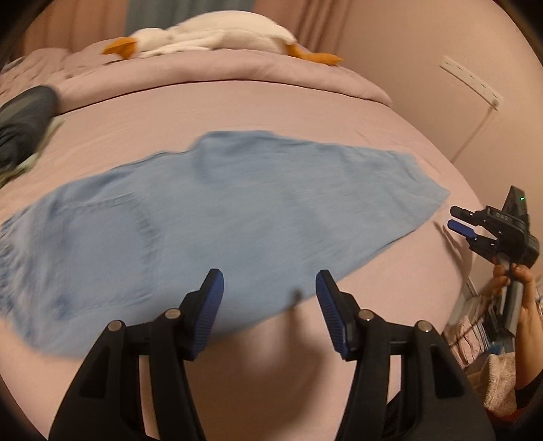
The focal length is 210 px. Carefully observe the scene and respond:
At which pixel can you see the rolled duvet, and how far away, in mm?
(237,74), 387 mm

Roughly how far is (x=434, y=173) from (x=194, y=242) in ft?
1.625

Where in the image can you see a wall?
(457, 84)

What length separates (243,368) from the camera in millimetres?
104

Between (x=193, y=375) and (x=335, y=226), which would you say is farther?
(x=335, y=226)

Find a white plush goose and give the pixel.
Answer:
(210, 32)

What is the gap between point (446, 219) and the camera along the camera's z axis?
0.876 ft

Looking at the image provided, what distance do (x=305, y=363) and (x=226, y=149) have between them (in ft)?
0.684

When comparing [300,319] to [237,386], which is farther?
[300,319]

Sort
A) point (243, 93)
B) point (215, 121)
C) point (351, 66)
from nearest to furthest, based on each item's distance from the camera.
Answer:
point (215, 121) < point (243, 93) < point (351, 66)

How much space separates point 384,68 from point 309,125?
1.145 meters

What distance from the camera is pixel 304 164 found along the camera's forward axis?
0.229 m

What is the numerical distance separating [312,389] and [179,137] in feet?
0.892

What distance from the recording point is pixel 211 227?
5.95 inches

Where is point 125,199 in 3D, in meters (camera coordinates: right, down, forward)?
(-0.123, -0.019, 0.144)

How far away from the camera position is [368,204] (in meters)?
0.220

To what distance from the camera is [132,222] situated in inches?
5.26

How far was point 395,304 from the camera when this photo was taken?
156 mm

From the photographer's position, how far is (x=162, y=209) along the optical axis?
14.9 cm

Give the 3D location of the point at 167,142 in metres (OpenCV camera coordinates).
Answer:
(-0.117, -0.089, 0.202)
